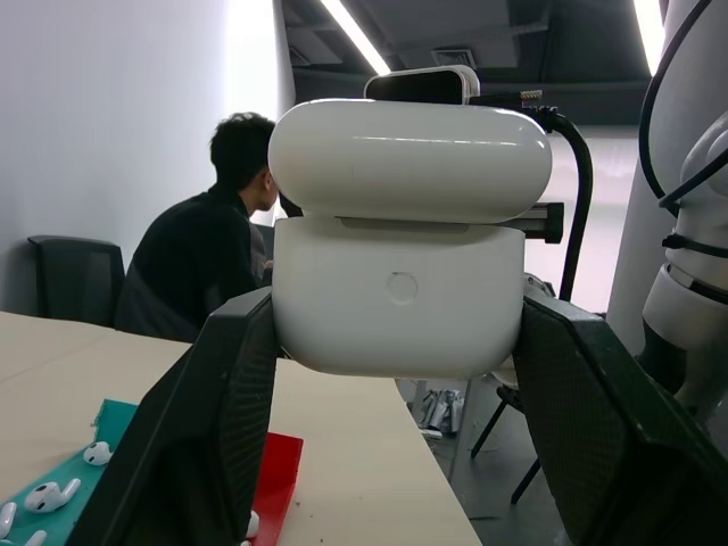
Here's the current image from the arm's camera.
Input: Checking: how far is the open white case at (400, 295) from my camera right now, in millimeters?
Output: 87 mm
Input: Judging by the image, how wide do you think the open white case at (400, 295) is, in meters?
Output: 0.050 m
